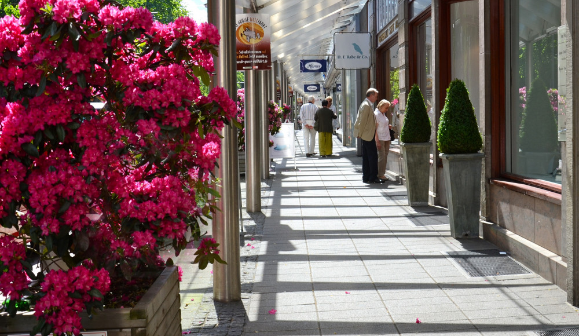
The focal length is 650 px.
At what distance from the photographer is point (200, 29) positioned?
273 cm

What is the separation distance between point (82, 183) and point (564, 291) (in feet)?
12.8

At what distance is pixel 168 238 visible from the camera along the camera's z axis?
8.43 ft

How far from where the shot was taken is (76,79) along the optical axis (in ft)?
8.40

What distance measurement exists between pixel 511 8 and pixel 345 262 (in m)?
3.25

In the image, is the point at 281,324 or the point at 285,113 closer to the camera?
the point at 281,324

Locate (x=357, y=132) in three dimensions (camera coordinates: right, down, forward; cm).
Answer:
(129, -67, 1234)

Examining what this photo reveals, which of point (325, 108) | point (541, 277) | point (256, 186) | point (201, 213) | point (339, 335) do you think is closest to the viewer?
point (201, 213)

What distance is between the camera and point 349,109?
26.1 meters

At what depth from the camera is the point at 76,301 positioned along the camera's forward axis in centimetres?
241

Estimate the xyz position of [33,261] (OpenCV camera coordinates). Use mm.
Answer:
(-1008, 369, 2559)

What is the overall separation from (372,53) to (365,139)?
6170 millimetres

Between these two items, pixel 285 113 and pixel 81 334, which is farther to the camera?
pixel 285 113

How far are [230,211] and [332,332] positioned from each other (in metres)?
1.34

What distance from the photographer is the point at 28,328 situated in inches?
104

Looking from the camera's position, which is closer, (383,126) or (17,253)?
(17,253)

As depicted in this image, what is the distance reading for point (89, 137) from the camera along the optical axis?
8.13 ft

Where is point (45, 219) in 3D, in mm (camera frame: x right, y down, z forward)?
(-891, 187, 2367)

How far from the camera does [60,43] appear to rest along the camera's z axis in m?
2.42

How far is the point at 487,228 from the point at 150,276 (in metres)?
4.64

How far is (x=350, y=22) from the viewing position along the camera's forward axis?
22875 mm

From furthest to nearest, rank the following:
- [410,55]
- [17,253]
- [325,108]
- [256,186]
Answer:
[325,108] > [410,55] > [256,186] > [17,253]

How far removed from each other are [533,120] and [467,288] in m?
2.25
